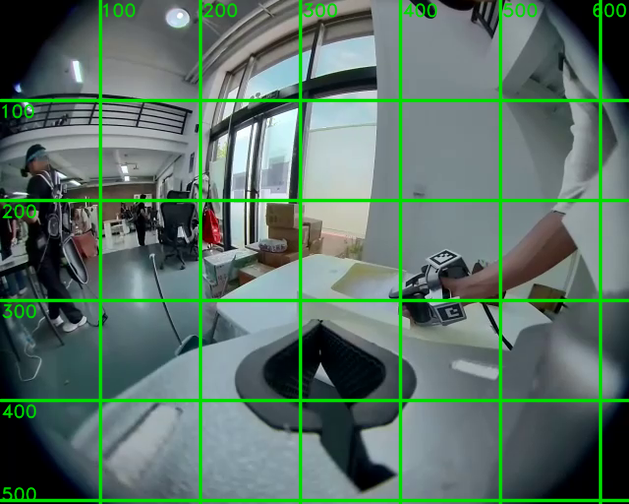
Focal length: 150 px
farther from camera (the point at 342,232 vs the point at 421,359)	point at 342,232
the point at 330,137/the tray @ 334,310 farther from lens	point at 330,137
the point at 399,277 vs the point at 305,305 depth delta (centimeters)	14.3
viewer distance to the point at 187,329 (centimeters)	90.2
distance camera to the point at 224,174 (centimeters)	231.3
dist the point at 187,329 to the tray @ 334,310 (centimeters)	138.5
